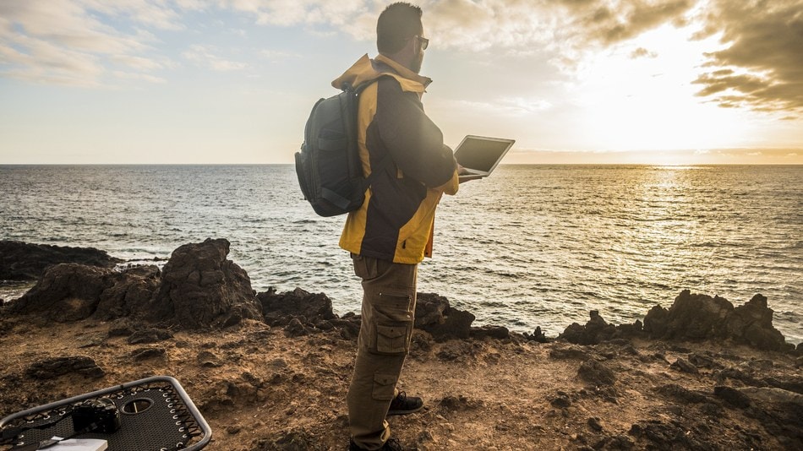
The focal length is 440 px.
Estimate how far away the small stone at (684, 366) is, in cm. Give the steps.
Endpoints: (671, 363), (698, 372)
Real size ~ 33.6 cm
Size in pixels = sqrt((698 - 671)**2 + (372 - 363)**2) = 28 px
Distance from the camera = focal length * real size / size in pixels = 440 * 33.6 / 28 = 528.0 cm
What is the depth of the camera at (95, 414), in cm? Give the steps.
Endpoints: (71, 416), (119, 416)
Real size ~ 24.0 cm
Size in pixels = 119 - 71 = 48 px
Distance from the camera = focal length * real size / size in pixels = 440 * 24.0 / 48 = 220.0 cm
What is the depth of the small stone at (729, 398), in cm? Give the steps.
Endpoints: (714, 388), (750, 404)
Real size ~ 37.2 cm
Size in pixels = sqrt((750 - 714)**2 + (404 - 388)**2) = 39 px
Distance from the camera = focal length * real size / size in pixels = 440 * 37.2 / 39 = 419.7 cm
